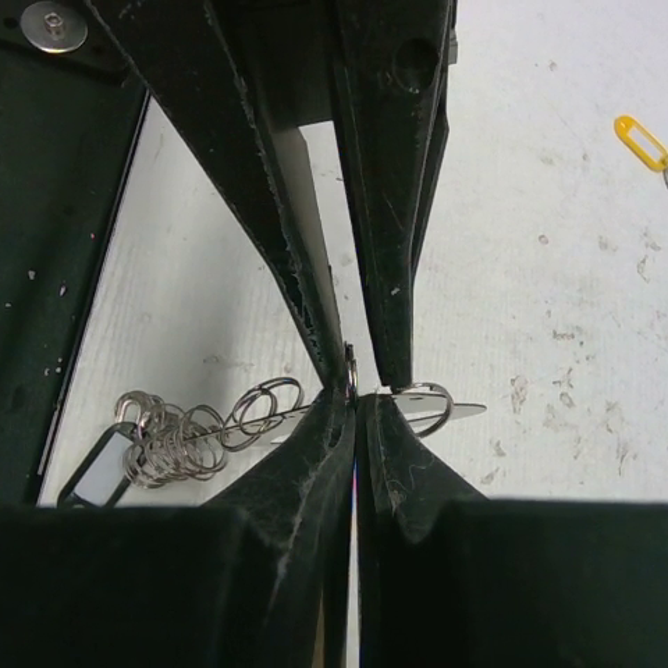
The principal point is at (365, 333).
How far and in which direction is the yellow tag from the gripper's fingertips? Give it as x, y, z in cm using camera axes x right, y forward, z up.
(19.4, 27.8, 15.9)
